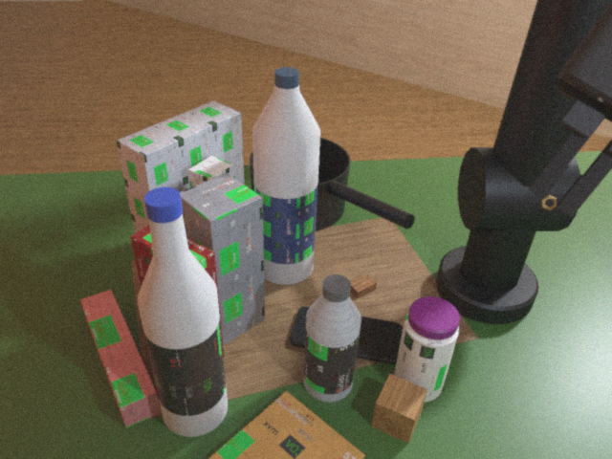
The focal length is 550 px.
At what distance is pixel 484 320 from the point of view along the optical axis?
2.508ft

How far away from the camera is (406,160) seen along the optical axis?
3.686 feet

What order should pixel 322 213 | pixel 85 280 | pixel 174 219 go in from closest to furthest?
pixel 174 219
pixel 85 280
pixel 322 213

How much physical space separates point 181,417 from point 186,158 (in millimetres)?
333

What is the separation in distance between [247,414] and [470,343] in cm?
31.3

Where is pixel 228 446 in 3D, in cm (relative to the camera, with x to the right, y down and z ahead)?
(-8.5, 23.5, 59.9)

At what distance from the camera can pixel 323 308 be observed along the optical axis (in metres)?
0.592

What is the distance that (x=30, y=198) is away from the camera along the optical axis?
97.8 centimetres

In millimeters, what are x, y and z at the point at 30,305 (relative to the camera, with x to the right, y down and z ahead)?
(-387, 107, 773)

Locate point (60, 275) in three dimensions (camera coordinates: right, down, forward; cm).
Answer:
(-36.6, 6.9, 82.3)

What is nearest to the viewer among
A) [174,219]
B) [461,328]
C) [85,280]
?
[174,219]

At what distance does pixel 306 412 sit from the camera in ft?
2.082

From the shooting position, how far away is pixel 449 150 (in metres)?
2.764

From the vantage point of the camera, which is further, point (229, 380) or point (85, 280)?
point (85, 280)

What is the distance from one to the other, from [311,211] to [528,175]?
0.924 feet

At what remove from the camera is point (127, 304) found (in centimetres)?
78.0

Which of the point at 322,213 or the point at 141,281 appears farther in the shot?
the point at 322,213

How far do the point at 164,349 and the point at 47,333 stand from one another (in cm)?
29.2

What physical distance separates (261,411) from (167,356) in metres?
0.167

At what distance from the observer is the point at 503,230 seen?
706 mm

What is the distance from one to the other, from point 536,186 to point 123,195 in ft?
2.541

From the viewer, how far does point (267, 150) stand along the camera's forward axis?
69.0 cm
